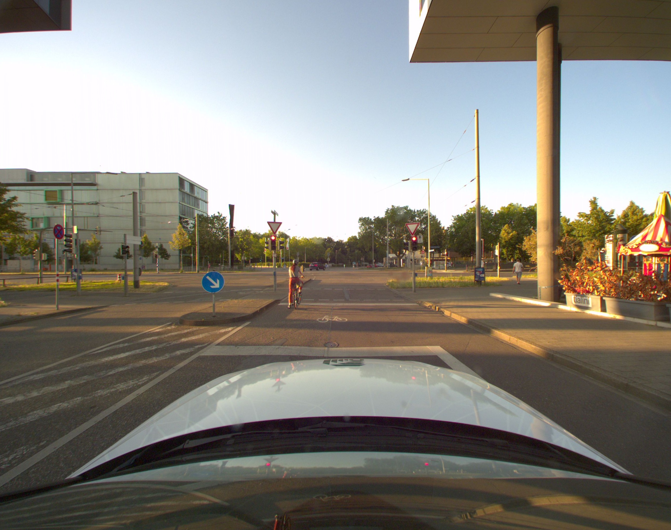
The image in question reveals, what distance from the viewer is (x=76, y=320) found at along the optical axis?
7941 millimetres

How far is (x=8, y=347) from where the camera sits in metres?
5.11

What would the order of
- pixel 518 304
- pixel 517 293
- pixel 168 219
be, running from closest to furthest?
pixel 518 304 < pixel 517 293 < pixel 168 219

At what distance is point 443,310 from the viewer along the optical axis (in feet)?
26.8

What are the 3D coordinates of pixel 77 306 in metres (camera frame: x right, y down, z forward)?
(-11.47, 1.84, 10.96)

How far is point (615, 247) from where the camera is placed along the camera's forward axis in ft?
26.2

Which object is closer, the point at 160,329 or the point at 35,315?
the point at 160,329

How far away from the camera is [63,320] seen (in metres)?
8.05

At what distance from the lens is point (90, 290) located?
1613cm

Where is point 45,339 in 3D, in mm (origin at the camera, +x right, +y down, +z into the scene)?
(-6781, 1721, 5771)

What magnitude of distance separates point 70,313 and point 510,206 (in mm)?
82584

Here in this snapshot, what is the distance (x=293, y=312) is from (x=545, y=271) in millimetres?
9277

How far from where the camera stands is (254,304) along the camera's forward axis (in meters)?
8.90

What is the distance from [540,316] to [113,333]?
35.2 feet

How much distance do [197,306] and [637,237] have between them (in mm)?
14980

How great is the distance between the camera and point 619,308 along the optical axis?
6185 mm

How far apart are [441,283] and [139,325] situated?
15983mm

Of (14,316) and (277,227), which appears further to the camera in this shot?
(277,227)

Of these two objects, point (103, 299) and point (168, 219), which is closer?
point (103, 299)

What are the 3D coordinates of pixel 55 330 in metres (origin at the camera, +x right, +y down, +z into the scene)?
(-7.52, 1.73, 6.63)

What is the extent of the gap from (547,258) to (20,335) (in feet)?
52.3

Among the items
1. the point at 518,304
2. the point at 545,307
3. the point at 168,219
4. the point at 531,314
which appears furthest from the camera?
the point at 168,219

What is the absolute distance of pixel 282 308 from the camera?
903cm
